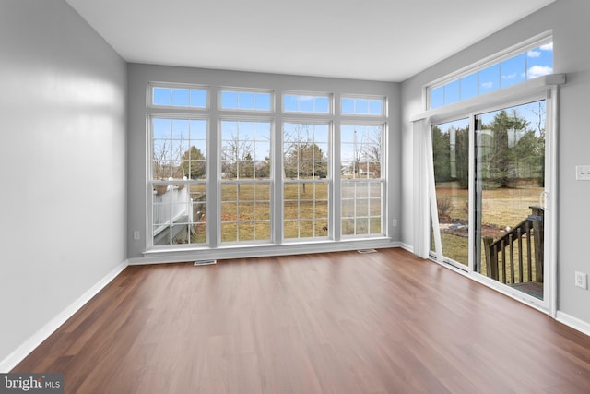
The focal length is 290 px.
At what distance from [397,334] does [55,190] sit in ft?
9.99

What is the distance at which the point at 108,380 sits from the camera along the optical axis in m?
1.80

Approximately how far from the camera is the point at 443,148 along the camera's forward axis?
4.18 meters

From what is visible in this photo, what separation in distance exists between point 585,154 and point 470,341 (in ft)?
5.84

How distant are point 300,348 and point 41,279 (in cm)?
206

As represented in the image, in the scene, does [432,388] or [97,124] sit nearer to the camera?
[432,388]

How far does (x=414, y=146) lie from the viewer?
14.9ft

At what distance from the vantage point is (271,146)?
4.73 metres

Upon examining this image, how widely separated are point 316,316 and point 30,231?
234cm

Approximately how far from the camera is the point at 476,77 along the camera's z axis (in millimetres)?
3648

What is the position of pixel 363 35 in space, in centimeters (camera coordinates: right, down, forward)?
(78, -184, 334)

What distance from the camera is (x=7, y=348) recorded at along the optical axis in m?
1.91

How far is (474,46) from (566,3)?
1039 mm

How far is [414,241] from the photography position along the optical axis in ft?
15.3

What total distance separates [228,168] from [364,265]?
2.52m

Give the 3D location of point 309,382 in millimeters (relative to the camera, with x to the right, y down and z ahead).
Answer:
(86, 1120, 1774)

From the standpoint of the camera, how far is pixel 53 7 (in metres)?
2.45

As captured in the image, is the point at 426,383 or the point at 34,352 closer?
the point at 426,383

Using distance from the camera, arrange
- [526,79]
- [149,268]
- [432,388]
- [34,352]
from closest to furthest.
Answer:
[432,388], [34,352], [526,79], [149,268]

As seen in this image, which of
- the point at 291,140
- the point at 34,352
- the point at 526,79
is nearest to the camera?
the point at 34,352

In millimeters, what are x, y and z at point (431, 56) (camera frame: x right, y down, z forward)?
(1844, -1887, 3955)

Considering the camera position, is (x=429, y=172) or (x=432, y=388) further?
(x=429, y=172)

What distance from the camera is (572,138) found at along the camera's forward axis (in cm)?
248
